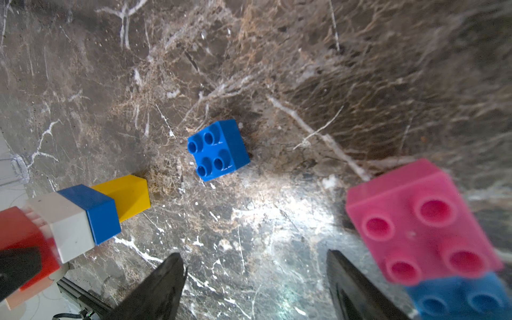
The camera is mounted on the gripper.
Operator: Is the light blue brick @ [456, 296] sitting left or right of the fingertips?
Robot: Right, I think.
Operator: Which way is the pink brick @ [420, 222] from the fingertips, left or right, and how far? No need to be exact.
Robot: It's 5 cm to the right.
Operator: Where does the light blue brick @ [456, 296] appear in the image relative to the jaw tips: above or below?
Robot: In the image, the light blue brick @ [456, 296] is below the jaw tips.
